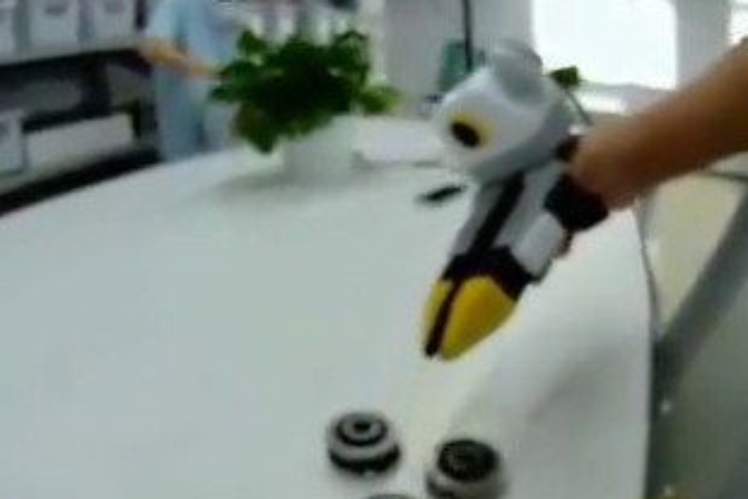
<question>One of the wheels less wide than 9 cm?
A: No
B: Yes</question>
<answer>B</answer>
